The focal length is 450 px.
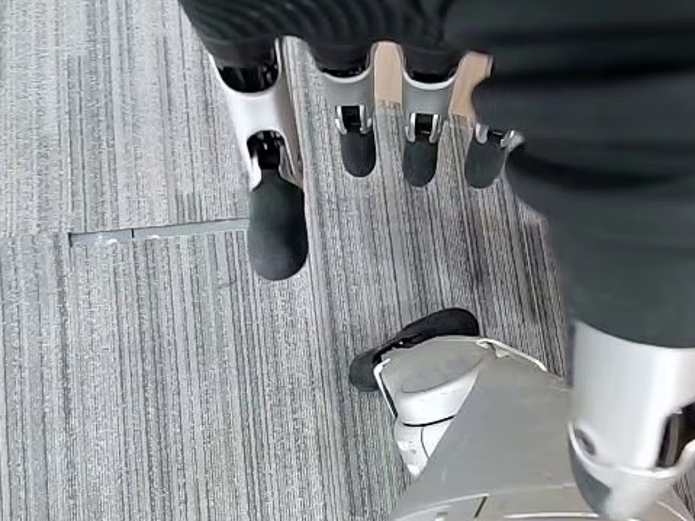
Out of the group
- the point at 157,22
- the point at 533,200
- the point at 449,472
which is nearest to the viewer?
the point at 533,200

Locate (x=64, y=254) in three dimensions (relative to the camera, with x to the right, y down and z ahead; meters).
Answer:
(-0.374, -0.006, 0.646)

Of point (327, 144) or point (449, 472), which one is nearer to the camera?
point (449, 472)

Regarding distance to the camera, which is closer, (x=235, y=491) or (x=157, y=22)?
(x=235, y=491)

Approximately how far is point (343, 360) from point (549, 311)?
0.29 m

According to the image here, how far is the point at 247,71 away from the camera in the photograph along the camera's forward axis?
0.363 feet

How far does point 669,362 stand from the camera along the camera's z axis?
0.192ft

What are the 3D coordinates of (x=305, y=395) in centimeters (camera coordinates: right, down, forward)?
(-5.5, 17.7, 59.6)

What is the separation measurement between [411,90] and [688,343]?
0.408 ft

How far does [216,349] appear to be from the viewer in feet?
2.02

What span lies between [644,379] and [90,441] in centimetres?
68.5

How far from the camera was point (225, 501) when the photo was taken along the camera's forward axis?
0.58 m

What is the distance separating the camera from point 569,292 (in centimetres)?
6.6

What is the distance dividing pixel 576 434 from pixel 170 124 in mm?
692

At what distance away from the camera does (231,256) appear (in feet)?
2.09

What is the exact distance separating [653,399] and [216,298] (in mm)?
605

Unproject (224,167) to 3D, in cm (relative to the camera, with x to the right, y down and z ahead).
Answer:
(-16.9, -12.8, 65.7)

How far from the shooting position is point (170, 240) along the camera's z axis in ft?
2.11

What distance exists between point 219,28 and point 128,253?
61.8 cm

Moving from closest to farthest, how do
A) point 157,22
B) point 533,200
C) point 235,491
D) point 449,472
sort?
point 533,200 → point 449,472 → point 235,491 → point 157,22

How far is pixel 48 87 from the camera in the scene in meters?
0.69

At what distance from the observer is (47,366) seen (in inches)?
24.44

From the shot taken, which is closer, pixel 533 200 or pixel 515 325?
pixel 533 200
